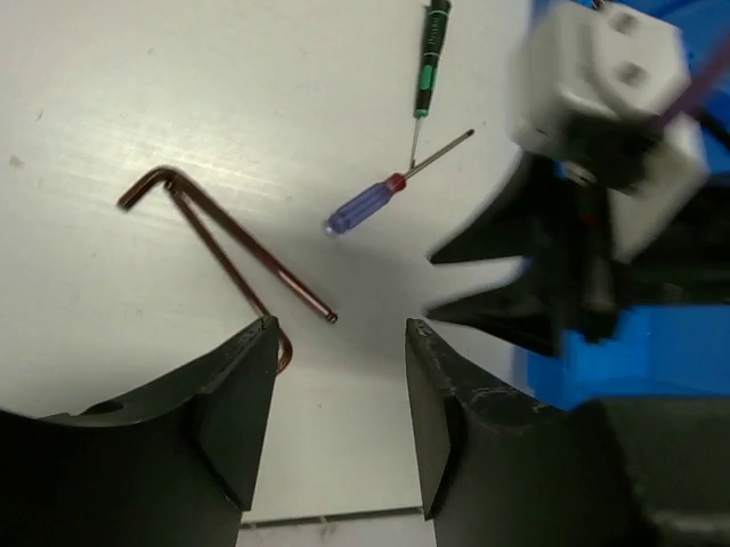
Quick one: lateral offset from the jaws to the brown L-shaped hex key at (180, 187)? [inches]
4.2 in left
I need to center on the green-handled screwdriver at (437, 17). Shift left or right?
right
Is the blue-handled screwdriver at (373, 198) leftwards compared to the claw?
no
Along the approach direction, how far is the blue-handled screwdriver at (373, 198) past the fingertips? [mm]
around 182 mm
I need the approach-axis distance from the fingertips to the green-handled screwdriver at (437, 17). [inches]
around 12.4 in
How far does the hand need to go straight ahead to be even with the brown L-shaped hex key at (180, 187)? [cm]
around 14.0 cm
